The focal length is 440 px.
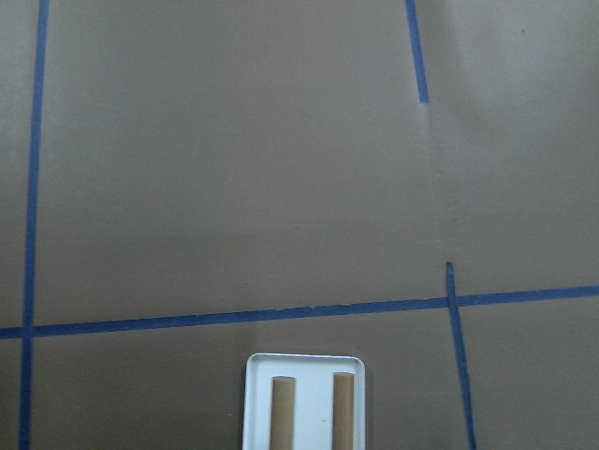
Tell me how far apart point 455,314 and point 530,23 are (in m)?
0.330

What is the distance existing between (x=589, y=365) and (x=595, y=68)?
1.015 feet

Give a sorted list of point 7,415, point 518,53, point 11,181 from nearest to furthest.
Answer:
1. point 7,415
2. point 11,181
3. point 518,53

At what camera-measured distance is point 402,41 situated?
46.9 centimetres

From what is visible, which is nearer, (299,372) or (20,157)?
(299,372)

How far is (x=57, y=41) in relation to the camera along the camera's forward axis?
463 mm

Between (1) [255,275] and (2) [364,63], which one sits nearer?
(1) [255,275]

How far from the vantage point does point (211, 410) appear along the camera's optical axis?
39.1cm

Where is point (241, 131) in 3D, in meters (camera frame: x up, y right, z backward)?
(0.098, -0.059, -0.445)

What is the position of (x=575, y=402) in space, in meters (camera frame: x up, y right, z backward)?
(-0.160, 0.252, -0.396)

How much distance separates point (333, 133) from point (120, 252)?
24.1 centimetres

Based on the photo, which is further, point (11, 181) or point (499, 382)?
point (11, 181)

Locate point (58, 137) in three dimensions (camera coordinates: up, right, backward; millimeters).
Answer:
(92, -245, -441)

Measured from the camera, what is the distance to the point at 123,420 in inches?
15.27

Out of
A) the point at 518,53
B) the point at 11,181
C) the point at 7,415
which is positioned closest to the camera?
the point at 7,415

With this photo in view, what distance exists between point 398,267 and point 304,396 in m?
0.148

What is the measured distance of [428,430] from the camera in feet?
1.279

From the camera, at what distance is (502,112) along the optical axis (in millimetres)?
454

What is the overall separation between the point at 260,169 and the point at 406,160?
148mm

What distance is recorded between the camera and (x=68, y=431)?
38.5 centimetres

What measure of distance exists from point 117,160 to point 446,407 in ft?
1.290

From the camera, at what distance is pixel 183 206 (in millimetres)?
429

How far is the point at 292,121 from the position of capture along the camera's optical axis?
0.449m
